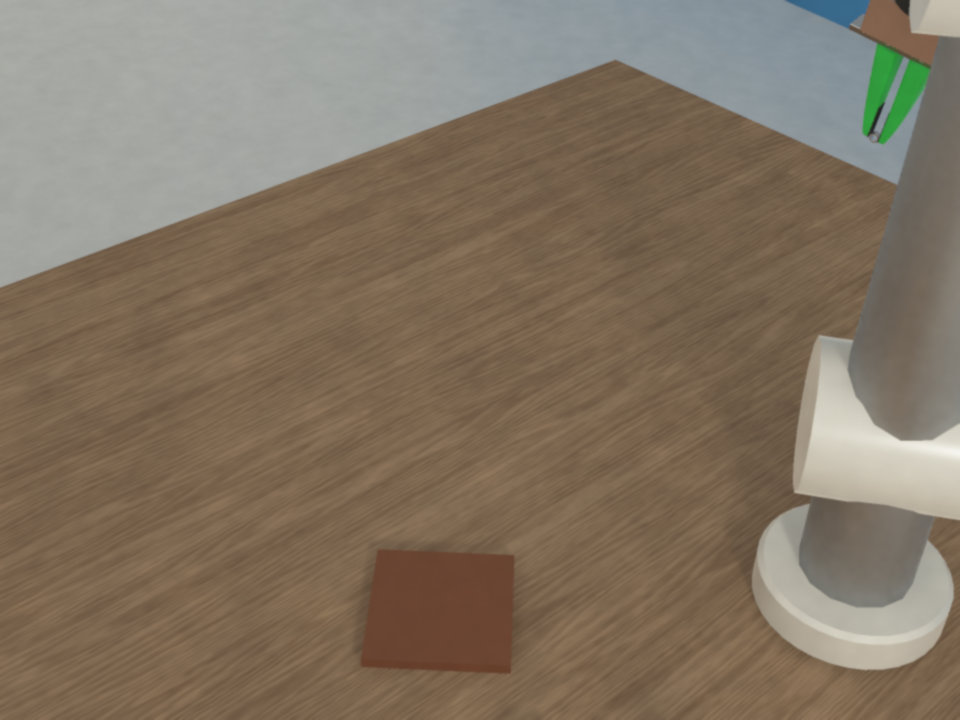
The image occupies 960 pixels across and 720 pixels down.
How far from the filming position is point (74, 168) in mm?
3048

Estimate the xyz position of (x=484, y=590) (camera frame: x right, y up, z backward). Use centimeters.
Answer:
(0.3, -17.0, -89.5)

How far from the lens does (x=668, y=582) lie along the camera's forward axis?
36.02 inches

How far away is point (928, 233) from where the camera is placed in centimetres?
64.9

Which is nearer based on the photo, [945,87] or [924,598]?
[945,87]

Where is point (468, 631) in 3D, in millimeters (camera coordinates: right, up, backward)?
(-8, -194, -864)

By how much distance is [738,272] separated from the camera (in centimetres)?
125.5

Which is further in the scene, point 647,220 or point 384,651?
point 647,220

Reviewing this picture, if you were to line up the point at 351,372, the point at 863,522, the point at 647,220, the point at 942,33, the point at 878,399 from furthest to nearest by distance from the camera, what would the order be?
1. the point at 647,220
2. the point at 351,372
3. the point at 863,522
4. the point at 878,399
5. the point at 942,33

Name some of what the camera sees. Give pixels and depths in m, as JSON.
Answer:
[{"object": "tile", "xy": [440, 612], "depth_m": 0.878}]

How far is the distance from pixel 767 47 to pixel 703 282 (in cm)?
269.9

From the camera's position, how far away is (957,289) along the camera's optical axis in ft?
2.166

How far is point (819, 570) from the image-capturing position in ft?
2.809

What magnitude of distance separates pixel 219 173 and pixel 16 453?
2106 millimetres

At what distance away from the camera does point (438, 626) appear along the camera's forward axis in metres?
0.867

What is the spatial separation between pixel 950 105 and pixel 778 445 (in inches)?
19.08

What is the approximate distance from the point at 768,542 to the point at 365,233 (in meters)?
0.594

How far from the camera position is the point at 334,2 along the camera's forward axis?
3.954 m
